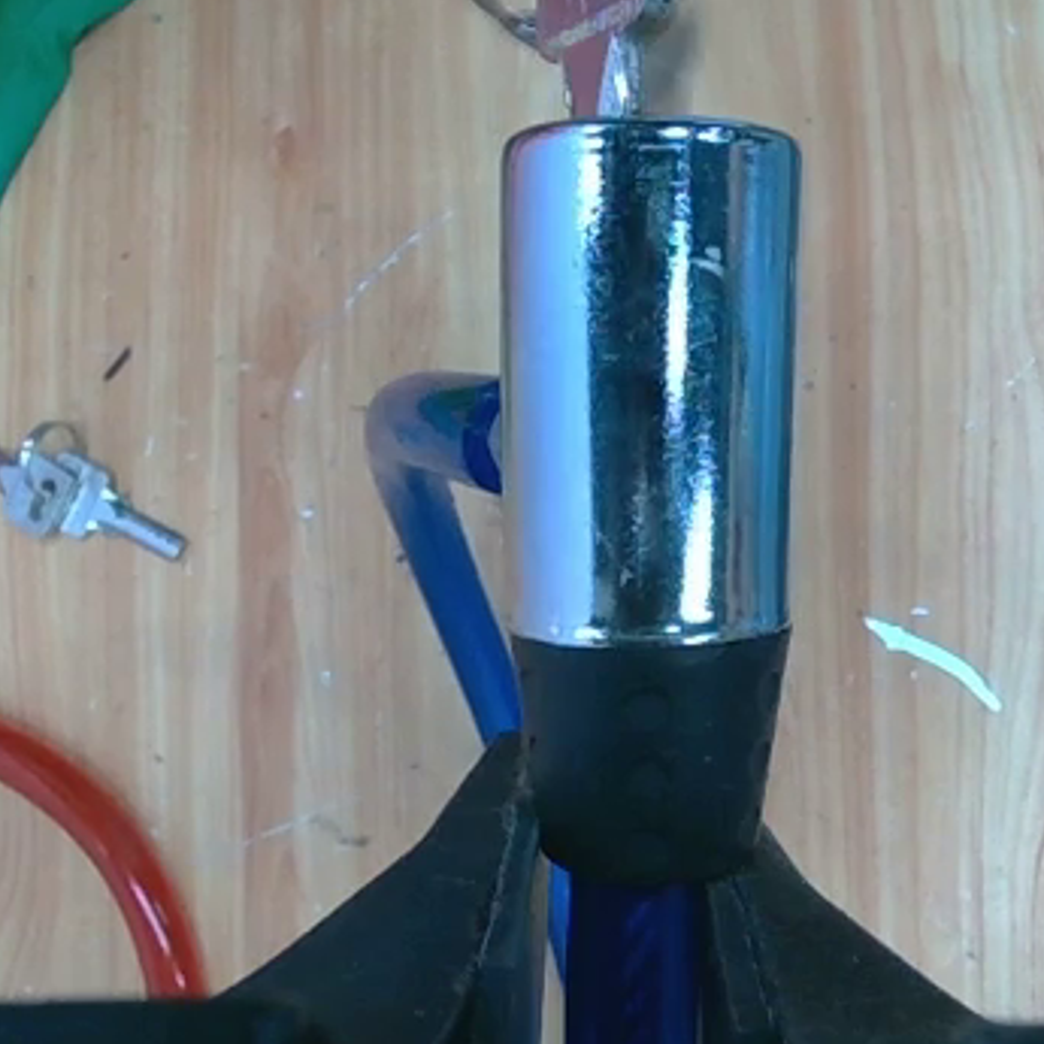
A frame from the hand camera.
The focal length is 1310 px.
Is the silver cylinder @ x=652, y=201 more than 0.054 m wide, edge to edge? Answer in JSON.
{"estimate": false}
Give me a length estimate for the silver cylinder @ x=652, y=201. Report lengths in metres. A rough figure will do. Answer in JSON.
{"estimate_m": 0.04}
